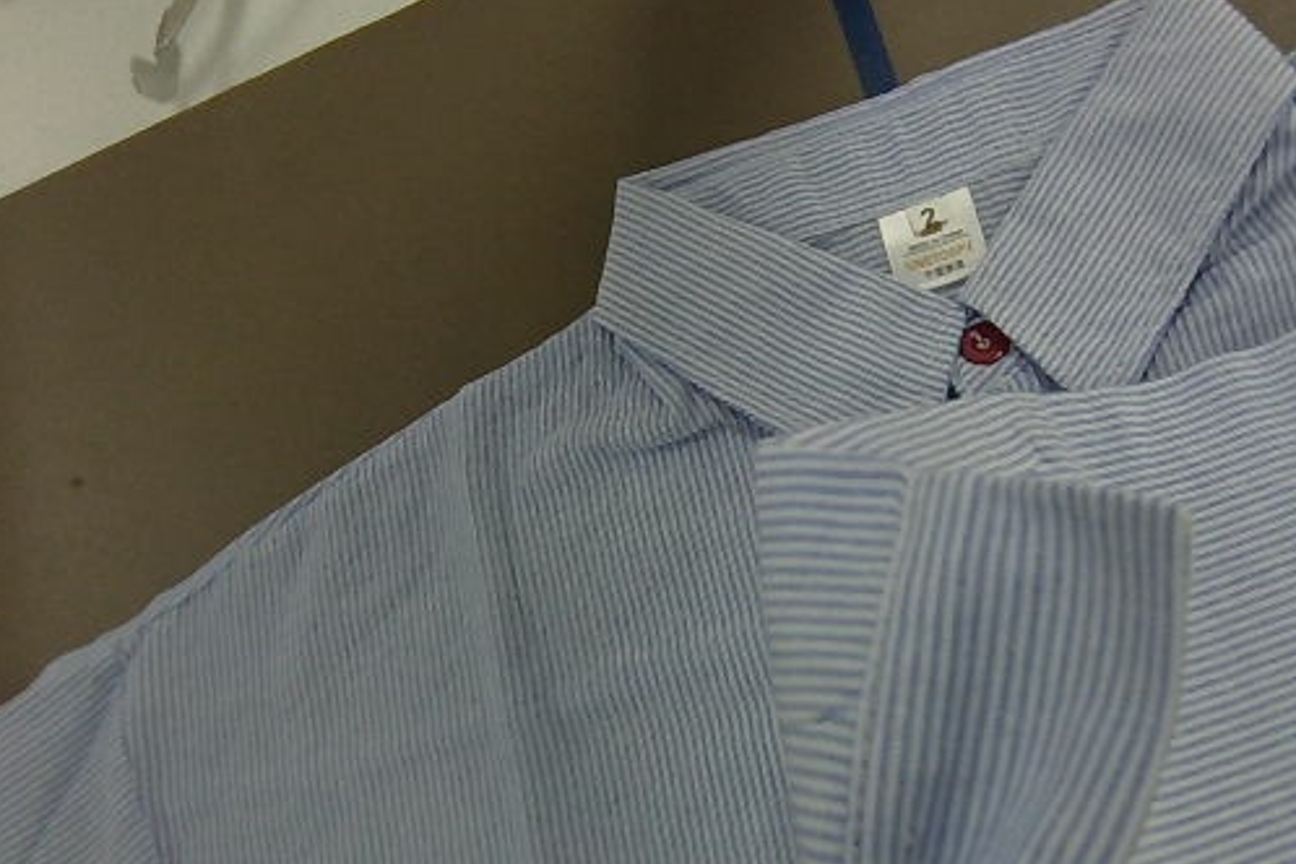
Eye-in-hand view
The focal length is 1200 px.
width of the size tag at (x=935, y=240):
2.5 cm
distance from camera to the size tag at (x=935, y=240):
32.1 cm
